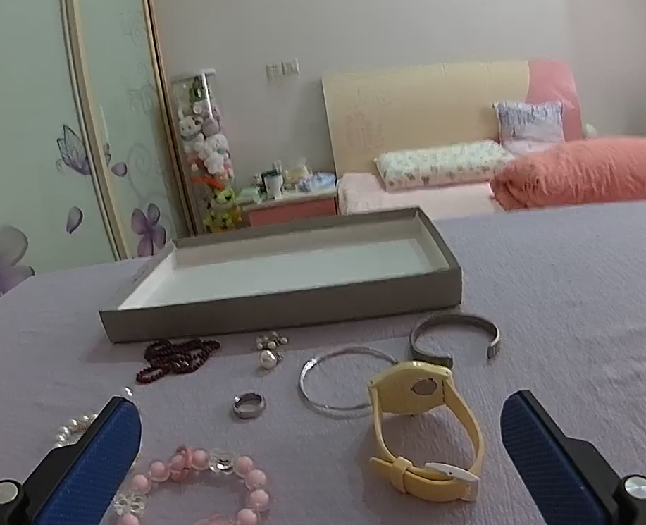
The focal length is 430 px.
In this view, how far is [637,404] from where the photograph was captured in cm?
20.0

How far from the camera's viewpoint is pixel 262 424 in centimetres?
25.6

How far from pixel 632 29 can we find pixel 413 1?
1.537 m

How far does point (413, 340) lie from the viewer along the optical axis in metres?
0.311

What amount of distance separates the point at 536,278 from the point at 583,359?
5.36 inches

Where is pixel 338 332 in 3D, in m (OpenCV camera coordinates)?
(0.012, 0.056, 0.345)

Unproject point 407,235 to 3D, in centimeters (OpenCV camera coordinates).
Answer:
(10.3, -3.3, 52.4)

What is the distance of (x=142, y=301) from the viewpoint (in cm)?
45.5

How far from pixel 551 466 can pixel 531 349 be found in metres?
0.225

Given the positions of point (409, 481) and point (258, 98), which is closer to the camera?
point (409, 481)

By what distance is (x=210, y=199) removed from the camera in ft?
7.507

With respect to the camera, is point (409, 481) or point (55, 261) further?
point (55, 261)

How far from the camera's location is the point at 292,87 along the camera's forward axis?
226.2cm

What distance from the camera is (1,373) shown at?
34.8cm

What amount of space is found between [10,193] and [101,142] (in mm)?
570

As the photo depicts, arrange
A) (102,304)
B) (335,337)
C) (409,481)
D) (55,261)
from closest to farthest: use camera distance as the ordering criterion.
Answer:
(409,481)
(335,337)
(102,304)
(55,261)

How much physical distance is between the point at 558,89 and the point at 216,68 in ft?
6.474

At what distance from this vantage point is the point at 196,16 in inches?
83.18

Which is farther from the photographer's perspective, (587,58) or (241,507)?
(587,58)

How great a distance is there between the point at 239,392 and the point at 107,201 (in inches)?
61.75

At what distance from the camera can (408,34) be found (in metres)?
2.140

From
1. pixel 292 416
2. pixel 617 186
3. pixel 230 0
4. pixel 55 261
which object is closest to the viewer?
pixel 292 416

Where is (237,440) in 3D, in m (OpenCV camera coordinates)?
(-0.052, 0.107, 0.244)
